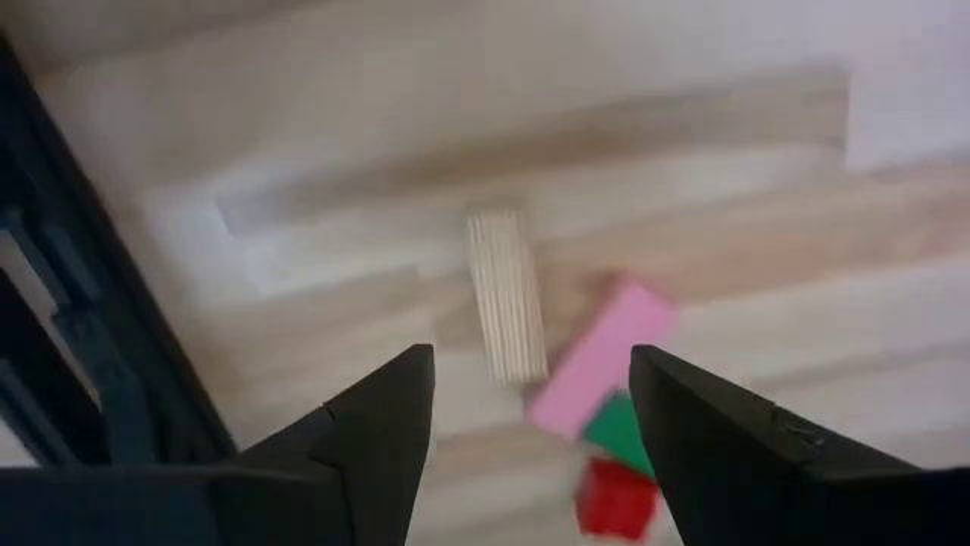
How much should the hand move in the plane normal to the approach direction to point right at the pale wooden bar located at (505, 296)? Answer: Left 0.004 m, then down 0.021 m.
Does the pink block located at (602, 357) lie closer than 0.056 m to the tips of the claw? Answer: No.
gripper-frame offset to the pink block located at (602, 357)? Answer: Right 0.037 m, then down 0.047 m, then forward 0.088 m.
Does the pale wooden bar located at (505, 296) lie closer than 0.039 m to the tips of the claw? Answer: No.
